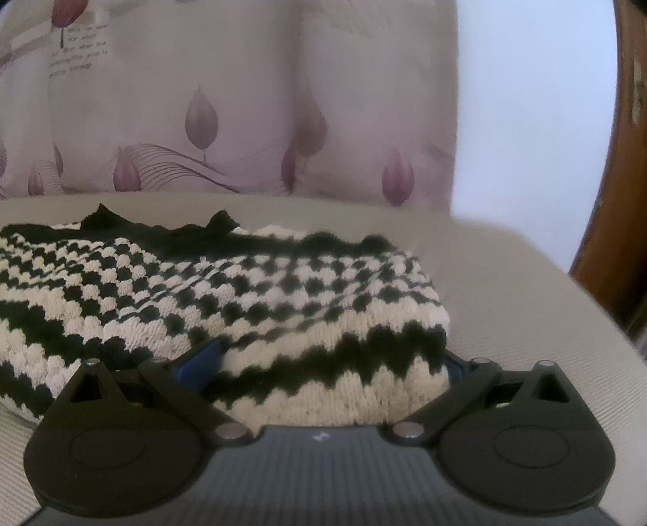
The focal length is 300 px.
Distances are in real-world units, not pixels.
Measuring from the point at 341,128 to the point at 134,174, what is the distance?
340 mm

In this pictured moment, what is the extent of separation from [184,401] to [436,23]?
487mm

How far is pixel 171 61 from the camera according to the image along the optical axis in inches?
12.51

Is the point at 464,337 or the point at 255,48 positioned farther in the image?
the point at 255,48

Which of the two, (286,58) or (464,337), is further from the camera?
(286,58)

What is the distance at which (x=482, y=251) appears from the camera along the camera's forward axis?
0.360 m

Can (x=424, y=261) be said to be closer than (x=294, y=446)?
No

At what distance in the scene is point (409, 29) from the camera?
29.9 centimetres

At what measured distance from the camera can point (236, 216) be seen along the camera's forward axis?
356 mm

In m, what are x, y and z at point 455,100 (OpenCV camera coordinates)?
(0.210, -0.247, 0.362)

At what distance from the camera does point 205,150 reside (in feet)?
1.330

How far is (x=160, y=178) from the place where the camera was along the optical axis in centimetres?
42.2

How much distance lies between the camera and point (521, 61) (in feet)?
0.982

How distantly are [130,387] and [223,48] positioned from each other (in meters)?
0.424

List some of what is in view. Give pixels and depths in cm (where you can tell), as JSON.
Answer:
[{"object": "white wall", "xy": [526, 121], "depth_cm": 36.0}, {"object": "garment", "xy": [243, 300]}]

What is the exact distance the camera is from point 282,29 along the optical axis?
1.001 ft

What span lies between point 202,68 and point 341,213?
0.294 metres

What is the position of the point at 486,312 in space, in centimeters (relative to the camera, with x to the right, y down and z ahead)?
(16.0, 4.4, 24.3)
